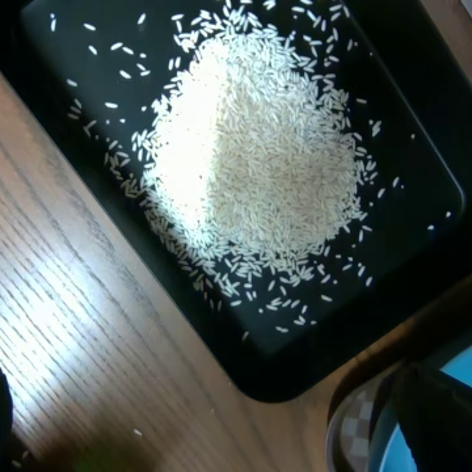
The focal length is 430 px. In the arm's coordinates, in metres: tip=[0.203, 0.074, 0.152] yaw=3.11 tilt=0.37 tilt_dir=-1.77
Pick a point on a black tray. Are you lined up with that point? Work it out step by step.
Black tray: at (439, 148)
Going straight down, the gripper lands at: (180, 267)
Offset right in the picture ≈ 0.156 m
Offset up in the picture ≈ 0.072 m
Picture right, in the arm's axes = (cos(yaw), sin(yaw)) = (cos(3.11), sin(3.11)) = (-1.000, 0.032)
Picture up, in the arm's axes = (-sin(yaw), cos(yaw)) = (-0.032, -1.000)
Move = offset right × picture right + offset up × picture up = 0.156 × (-1.000, 0.032) + 0.072 × (-0.032, -1.000) = (-0.158, -0.067) m
New position = tip + move = (0.203, 0.074) + (-0.158, -0.067) = (0.045, 0.007) m
Length of the move = √((-0.158)² + (-0.067)²) = 0.172 m
Lined up (within 0.02 m)? 0.172 ≥ 0.02, so no
